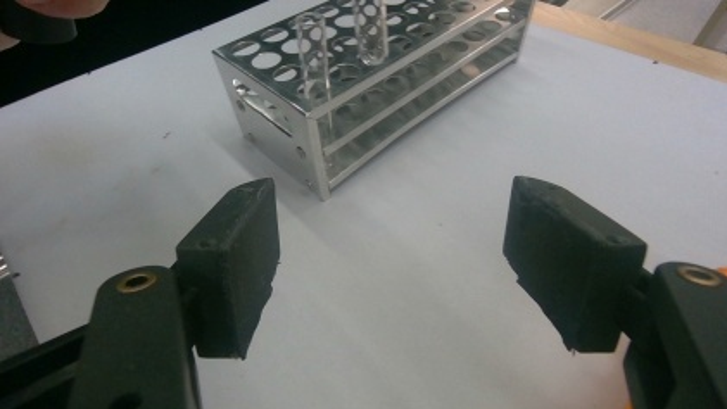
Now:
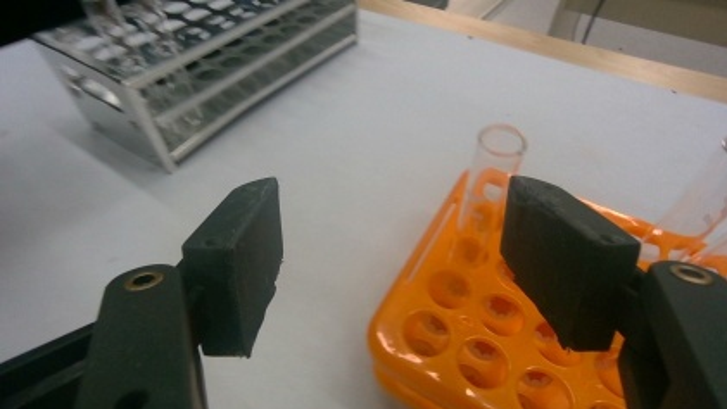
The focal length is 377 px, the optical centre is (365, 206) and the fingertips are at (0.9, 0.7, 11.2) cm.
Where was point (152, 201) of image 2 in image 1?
[305, 229]
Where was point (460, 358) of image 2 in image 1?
out of view
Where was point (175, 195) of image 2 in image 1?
[329, 228]
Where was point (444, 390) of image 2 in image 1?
out of view
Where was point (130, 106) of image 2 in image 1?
[304, 134]
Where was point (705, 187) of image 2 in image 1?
out of view
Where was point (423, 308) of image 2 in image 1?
out of view
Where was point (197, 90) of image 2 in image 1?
[365, 118]
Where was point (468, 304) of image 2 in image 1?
out of view
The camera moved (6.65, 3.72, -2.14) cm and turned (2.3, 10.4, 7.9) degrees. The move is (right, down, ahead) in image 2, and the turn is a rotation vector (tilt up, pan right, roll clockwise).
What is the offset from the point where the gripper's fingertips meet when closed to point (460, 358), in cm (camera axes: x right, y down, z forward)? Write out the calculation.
Match in image 1: out of view, so can't triangulate
Depth by eye ≈ 14.0 cm
Right of the camera = (x - centre x) * depth / focal length = (460 - 365) * 14.0 / 377 = 3.5 cm
Down from the camera = (y - centre y) * depth / focal length = (358 - 206) * 14.0 / 377 = 5.6 cm
From the fingertips = (right, down, depth) - fingertips = (3.5, 5.6, 14.0) - (0.9, 0.7, 11.2) = (2.6, 4.9, 2.8) cm
Is that point where the fingertips would close? no
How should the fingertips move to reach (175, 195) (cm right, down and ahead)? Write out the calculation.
Match in image 1: (329, 228)
Lens distortion: small
Corrected for the turn = (329, 228) rotated by (-2.3, -10.4, -7.9) degrees = (263, 254)
Disparity in x = 263 - 175 = 88 px
Pixels from centre = 263 - 365 = -102 px
Depth = (focal length * move right - pixels from centre * move ahead) / disparity = (377 * 6.65 - (-102) * (-2.14)) / 88 = (2507.05 - 218.28) / 88 = 2288.77 / 88 = 26.0 cm
Right of the camera = (x - centre x) * depth / focal length = (175 - 365) * 26.0 / 377 = -13.1 cm
Down from the camera = (y - centre y) * depth / focal length = (195 - 206) * 26.0 / 377 = -0.8 cm
From the fingertips = (right, down, depth) - fingertips = (-13.1, -0.8, 26.0) - (0.9, 0.7, 11.2) = (-14.0, -1.5, 14.8) cm
Is that point where the fingertips would close? no
